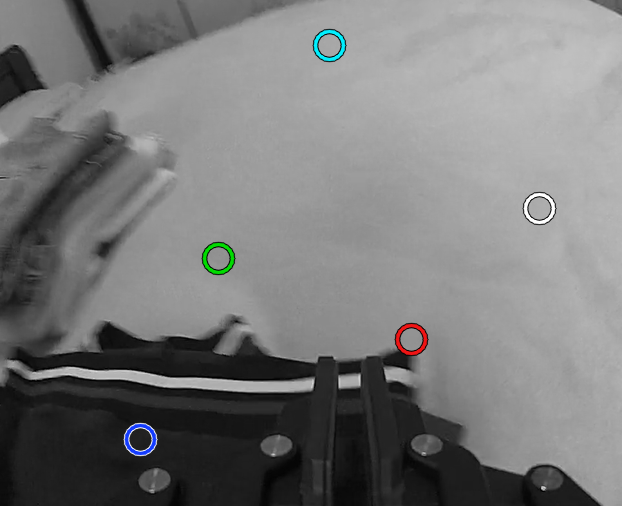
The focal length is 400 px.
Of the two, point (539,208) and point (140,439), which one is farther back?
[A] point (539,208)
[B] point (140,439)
A
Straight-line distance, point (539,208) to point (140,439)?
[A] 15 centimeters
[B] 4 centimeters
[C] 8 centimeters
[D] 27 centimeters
D
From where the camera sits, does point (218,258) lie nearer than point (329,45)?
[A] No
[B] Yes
B
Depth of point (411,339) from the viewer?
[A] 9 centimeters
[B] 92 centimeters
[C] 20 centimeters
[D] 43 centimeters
C
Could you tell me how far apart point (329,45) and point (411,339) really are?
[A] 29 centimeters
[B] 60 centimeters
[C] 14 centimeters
B
